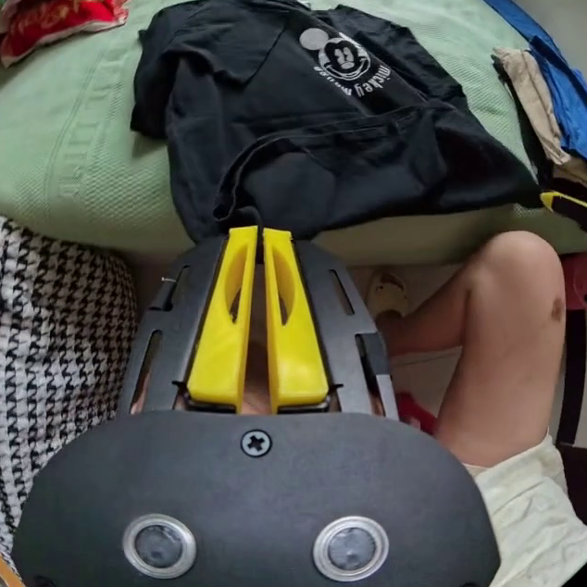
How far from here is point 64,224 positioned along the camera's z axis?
282 mm

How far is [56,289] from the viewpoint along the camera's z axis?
352 mm

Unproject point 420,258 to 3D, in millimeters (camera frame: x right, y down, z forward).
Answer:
(240, -58, 459)

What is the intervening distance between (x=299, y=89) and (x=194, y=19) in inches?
9.91

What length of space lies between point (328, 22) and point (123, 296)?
0.80 m

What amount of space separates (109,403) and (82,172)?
525mm

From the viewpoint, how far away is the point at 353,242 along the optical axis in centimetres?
38.6

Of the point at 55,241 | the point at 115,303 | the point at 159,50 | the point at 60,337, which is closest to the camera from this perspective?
the point at 159,50

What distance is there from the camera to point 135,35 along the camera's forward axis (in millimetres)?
297

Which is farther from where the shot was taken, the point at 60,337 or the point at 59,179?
the point at 60,337

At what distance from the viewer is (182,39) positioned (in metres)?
0.26

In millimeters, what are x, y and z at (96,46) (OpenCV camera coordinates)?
(-426, -528, 284)

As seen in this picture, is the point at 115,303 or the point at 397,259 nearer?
the point at 397,259

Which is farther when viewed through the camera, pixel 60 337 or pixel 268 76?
pixel 60 337

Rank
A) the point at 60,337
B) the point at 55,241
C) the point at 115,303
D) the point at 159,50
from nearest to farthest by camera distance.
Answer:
the point at 159,50
the point at 55,241
the point at 60,337
the point at 115,303

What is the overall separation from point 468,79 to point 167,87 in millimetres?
641

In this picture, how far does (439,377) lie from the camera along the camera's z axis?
0.82m

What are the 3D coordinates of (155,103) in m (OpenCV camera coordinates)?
(-0.191, -0.261, 0.263)

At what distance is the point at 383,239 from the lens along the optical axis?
1.288ft

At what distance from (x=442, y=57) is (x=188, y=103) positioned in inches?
23.36

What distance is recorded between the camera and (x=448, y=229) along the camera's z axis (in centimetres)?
38.9

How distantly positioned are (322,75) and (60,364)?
708mm

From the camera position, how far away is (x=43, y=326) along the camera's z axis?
0.33 metres
